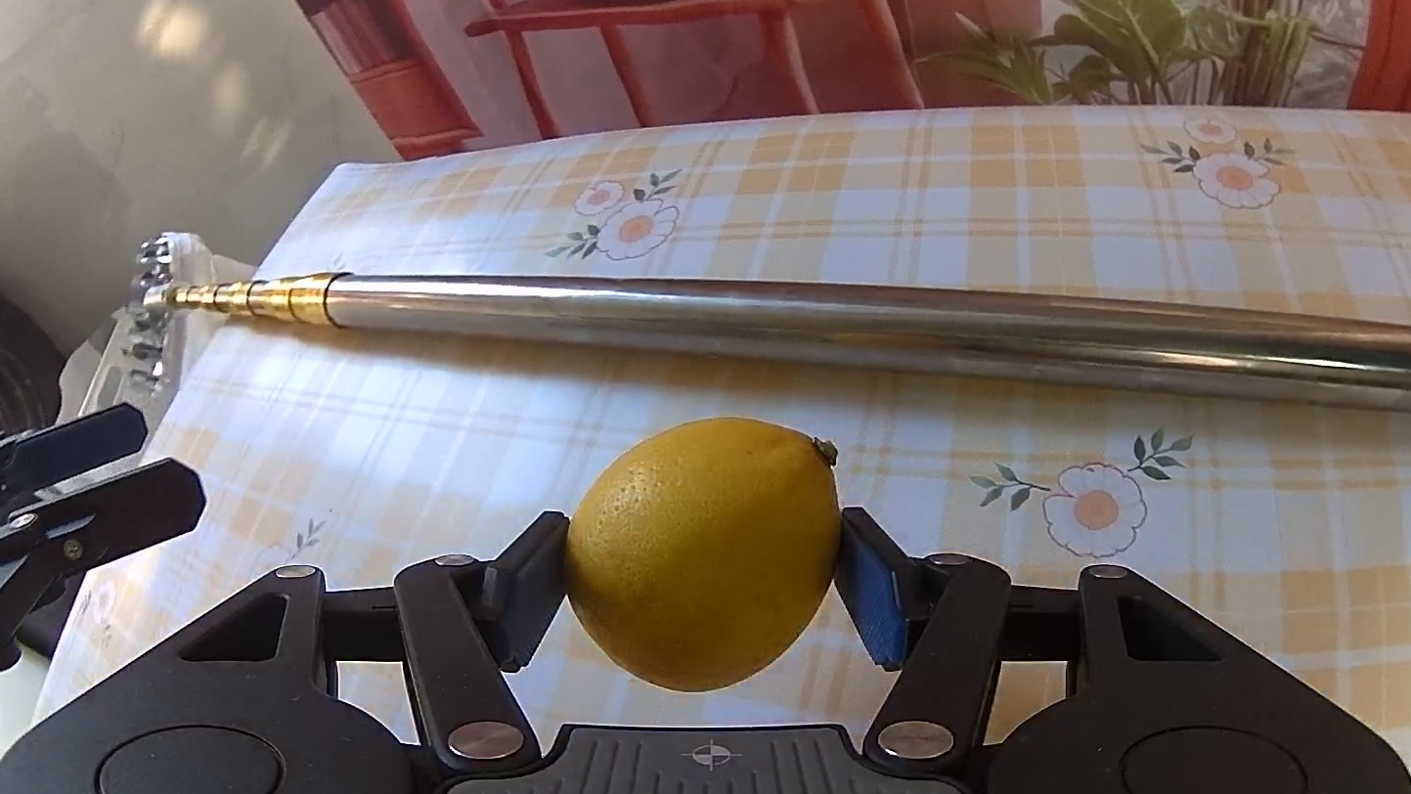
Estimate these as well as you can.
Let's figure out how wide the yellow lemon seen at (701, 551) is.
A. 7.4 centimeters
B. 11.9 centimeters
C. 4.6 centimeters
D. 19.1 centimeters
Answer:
C. 4.6 centimeters
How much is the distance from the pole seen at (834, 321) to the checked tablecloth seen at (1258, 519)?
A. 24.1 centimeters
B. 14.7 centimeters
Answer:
B. 14.7 centimeters
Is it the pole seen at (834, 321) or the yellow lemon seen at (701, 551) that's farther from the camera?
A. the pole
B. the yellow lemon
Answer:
A. the pole
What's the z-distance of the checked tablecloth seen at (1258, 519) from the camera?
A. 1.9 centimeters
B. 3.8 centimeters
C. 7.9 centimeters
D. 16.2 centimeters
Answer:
D. 16.2 centimeters
